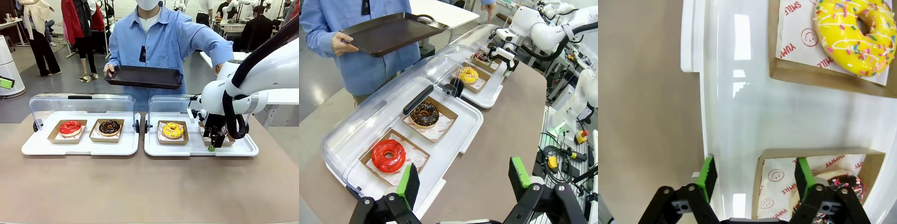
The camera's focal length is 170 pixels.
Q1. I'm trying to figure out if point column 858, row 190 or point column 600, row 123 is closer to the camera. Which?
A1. Point column 858, row 190

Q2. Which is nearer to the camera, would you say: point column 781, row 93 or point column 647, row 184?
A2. Point column 781, row 93

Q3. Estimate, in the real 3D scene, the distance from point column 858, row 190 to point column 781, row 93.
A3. 14.0 centimeters

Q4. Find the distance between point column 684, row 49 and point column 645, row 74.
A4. 6.7 centimeters

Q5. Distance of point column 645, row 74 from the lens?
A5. 15.6 centimeters

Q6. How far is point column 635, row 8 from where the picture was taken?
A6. 13.3 centimeters

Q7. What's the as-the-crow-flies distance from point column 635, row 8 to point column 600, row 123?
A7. 15.9 centimeters

